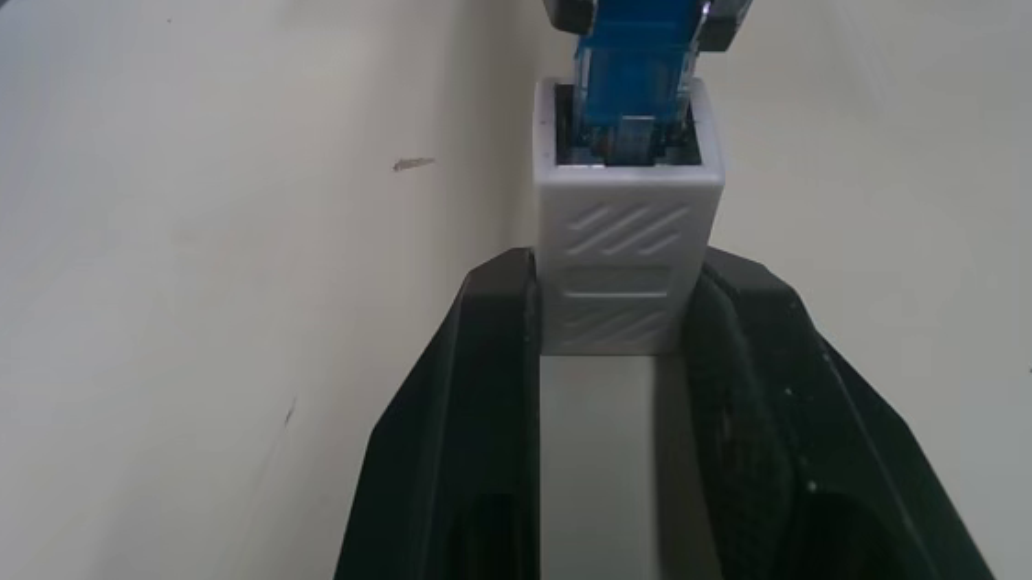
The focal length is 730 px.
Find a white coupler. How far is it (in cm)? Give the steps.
Location: (619, 245)
Edge pixels: (538, 217), (713, 217)
Size in pixels = 713 - 538 = 175 px
Physical size ~ 1.9 cm
Distance = focal length * physical size / size in pixels = 730 * 1.9 / 175 = 7.9 cm
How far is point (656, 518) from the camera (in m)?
0.088
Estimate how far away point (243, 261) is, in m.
0.116
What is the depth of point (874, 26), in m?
0.157
